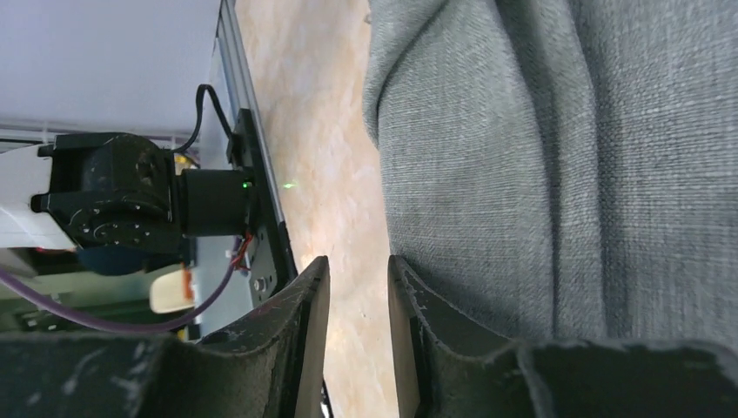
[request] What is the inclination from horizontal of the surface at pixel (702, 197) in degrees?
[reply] 15
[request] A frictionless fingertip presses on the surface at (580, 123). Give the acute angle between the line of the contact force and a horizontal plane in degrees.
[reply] 83
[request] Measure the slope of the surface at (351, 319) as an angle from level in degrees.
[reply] 0
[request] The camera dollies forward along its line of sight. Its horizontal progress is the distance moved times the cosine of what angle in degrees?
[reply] 32
